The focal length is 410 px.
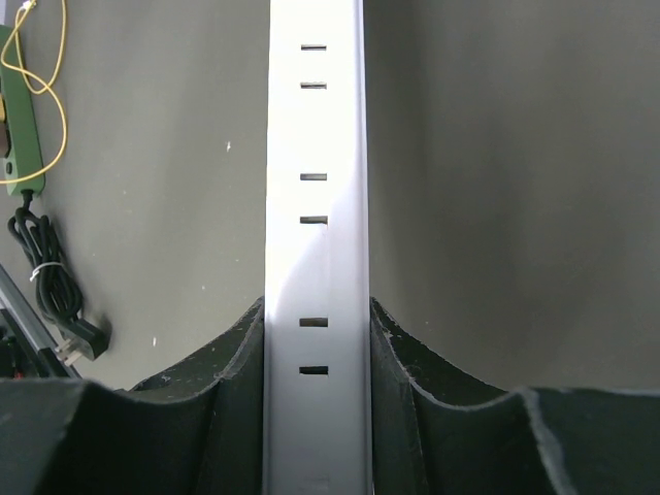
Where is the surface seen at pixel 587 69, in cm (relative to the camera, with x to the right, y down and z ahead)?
(10.0, -7.0, 15.5)

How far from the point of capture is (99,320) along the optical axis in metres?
0.418

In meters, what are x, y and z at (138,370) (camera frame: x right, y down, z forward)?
(-0.177, 0.111, 0.371)

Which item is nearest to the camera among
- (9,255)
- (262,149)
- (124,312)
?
(262,149)

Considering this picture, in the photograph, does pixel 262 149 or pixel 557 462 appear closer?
pixel 557 462

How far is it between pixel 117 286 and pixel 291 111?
1.127ft

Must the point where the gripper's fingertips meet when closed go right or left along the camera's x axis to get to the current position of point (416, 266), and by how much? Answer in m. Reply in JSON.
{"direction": "right", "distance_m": 0.046}

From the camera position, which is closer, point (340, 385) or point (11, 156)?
point (340, 385)

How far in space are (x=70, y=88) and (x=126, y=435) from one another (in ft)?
1.750

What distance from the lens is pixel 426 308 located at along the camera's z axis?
0.647 ft

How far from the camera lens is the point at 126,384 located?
38.6cm

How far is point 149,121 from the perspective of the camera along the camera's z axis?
35.1 centimetres

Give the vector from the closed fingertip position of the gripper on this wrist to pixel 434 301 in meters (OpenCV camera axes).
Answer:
(0.054, 0.004, 0.046)

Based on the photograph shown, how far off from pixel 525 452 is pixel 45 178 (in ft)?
2.010

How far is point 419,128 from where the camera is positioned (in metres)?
0.198

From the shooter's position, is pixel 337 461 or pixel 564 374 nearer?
pixel 337 461

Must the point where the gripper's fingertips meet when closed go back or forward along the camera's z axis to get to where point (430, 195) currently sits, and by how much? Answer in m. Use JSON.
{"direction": "forward", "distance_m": 0.046}

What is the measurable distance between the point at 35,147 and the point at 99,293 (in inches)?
9.53

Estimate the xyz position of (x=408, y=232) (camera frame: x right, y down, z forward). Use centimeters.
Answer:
(4.0, -0.9, 20.2)

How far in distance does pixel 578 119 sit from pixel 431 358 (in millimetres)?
124

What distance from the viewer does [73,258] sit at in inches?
18.01

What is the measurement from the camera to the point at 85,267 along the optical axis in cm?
43.9

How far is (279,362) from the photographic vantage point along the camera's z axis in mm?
110

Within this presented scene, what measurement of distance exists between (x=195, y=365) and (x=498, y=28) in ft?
0.596

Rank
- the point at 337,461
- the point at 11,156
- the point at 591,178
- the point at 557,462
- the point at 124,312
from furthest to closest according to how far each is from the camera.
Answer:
the point at 11,156, the point at 124,312, the point at 591,178, the point at 337,461, the point at 557,462

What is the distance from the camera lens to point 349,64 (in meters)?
0.123

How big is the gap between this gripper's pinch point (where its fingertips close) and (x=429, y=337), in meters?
0.074
